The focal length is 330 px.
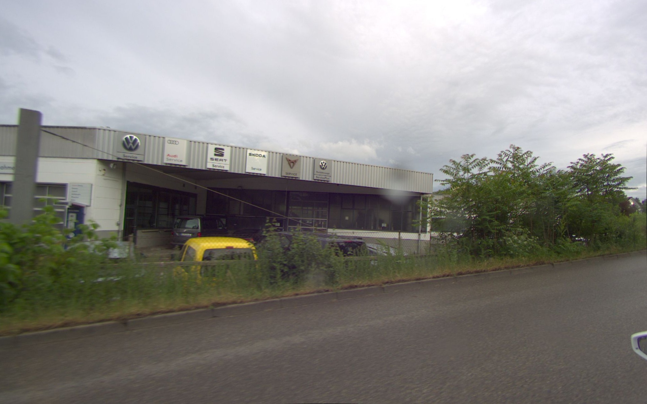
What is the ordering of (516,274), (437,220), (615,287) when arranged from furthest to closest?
(437,220), (516,274), (615,287)

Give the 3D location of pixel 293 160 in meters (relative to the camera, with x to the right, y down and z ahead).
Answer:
(-1.88, -2.44, 19.14)

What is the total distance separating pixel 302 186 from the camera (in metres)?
24.5

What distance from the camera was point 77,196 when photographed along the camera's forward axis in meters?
15.1

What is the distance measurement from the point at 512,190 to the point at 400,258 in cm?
475

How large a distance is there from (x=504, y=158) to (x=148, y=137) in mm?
15505

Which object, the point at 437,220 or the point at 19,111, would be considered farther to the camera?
the point at 437,220

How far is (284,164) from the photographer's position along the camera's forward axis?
18.9 m

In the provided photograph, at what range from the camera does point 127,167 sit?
17.5m

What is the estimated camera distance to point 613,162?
12.6m

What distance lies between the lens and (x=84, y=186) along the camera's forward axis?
49.9 ft

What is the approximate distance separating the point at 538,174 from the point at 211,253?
9.72 metres

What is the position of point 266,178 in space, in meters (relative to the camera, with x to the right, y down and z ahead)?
(-4.40, -1.83, 24.72)

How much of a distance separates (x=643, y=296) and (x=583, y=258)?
15.5 feet

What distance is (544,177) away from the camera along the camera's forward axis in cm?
1104

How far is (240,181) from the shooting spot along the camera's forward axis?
81.7 ft

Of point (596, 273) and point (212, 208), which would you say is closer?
point (596, 273)

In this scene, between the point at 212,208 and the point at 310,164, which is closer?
the point at 310,164

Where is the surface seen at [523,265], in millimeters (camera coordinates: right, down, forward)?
(5024, 1503, 8448)

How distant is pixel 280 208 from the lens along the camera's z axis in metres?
24.6

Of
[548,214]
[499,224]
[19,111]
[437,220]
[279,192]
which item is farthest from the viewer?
[279,192]

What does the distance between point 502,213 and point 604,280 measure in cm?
355

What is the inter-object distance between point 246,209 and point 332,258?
2004cm
